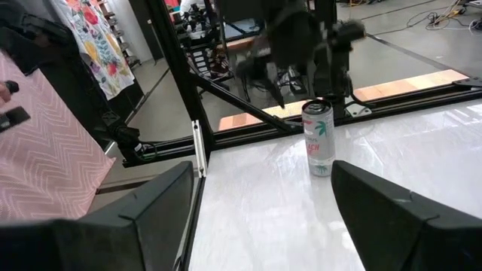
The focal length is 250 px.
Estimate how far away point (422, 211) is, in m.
0.07
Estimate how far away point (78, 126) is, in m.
2.27
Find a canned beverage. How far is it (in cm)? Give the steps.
Position in the image: (317, 114)
Opposite edges: (305, 138), (333, 137)
Apparent span = √((333 − 305)² + (138 − 137)²) = 28 px
True span ≈ 5.4 cm
Distance from the camera = focal length × true span / apparent span = 250 × 5.4 / 28 = 48.2 cm
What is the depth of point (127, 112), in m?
3.47
